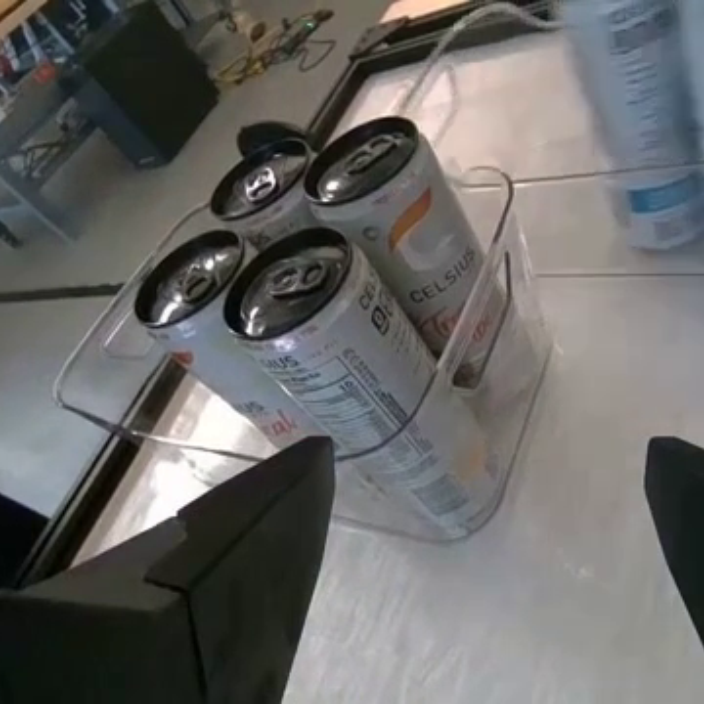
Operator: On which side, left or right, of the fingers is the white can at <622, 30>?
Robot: Right!
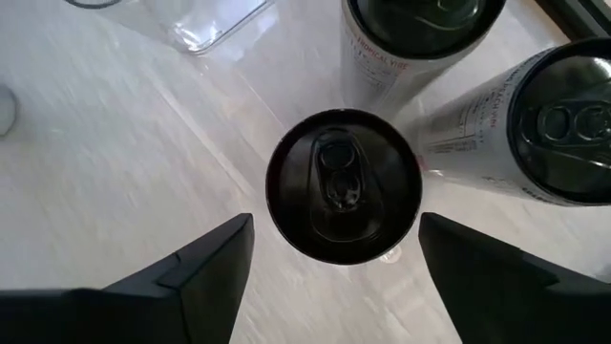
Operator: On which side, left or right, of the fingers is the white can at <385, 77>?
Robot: Right!
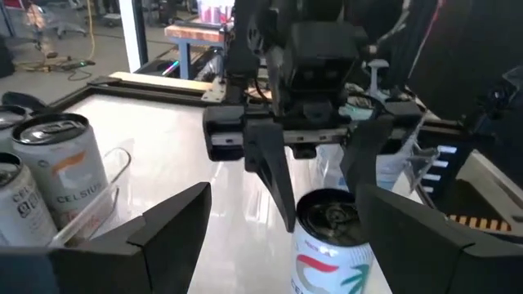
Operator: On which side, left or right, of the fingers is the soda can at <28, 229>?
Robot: Left!
